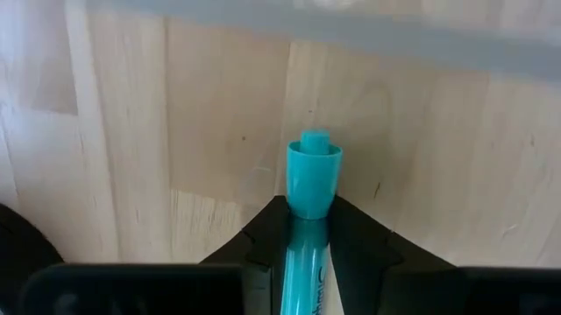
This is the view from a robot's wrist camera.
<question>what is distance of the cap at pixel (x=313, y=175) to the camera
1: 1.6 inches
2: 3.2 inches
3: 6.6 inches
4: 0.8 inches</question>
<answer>2: 3.2 inches</answer>
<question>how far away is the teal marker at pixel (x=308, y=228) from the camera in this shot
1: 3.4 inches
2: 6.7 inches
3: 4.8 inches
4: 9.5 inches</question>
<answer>1: 3.4 inches</answer>
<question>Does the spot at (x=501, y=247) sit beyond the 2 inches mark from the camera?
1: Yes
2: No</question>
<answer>1: Yes</answer>
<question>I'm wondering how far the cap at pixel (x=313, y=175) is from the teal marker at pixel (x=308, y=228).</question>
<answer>0.7 inches.</answer>
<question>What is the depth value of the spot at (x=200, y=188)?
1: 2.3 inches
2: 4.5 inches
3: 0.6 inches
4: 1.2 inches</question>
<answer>2: 4.5 inches</answer>
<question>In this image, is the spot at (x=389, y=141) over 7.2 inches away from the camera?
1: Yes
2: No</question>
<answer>2: No</answer>
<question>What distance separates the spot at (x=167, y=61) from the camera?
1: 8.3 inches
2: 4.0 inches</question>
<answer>2: 4.0 inches</answer>
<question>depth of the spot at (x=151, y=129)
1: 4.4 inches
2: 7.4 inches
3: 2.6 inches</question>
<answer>1: 4.4 inches</answer>
